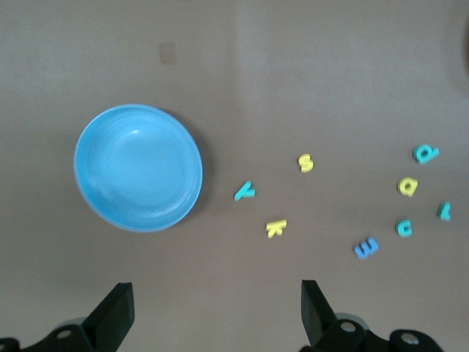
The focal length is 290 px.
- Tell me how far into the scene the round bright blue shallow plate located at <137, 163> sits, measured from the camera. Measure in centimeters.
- 44.9 cm
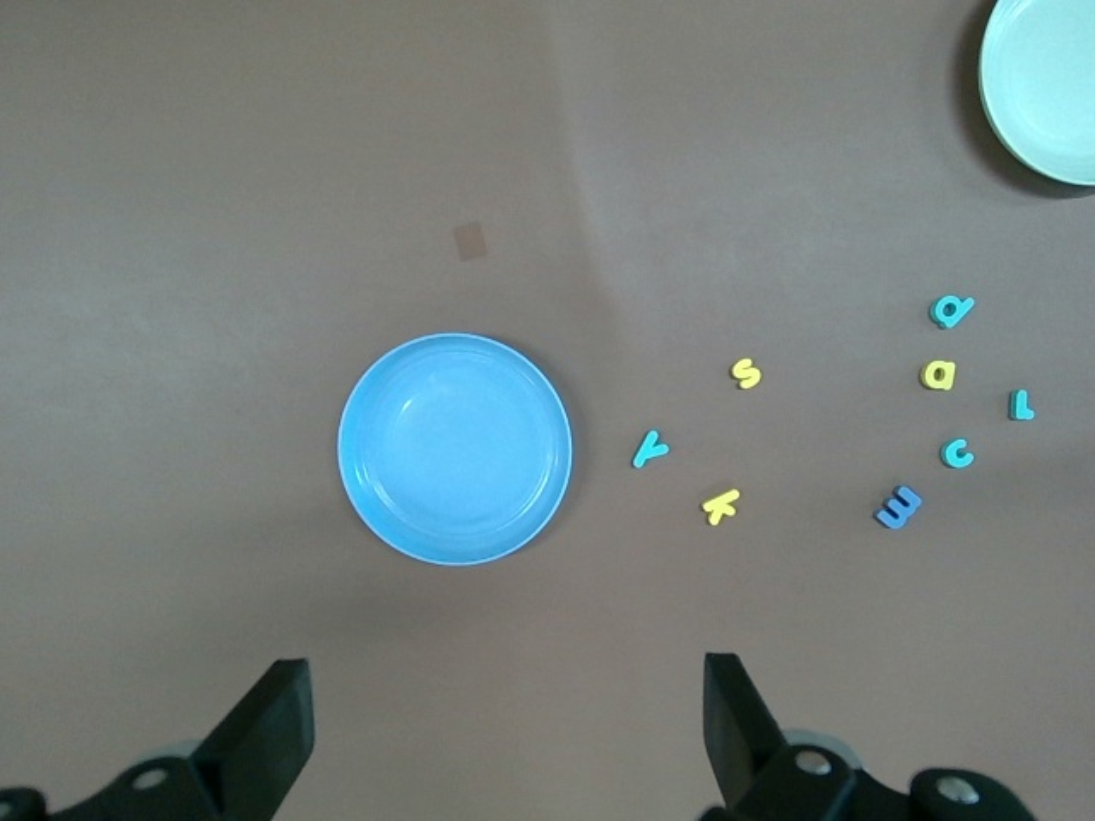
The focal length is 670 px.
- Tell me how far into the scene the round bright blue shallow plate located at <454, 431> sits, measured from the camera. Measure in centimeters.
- 57.7 cm
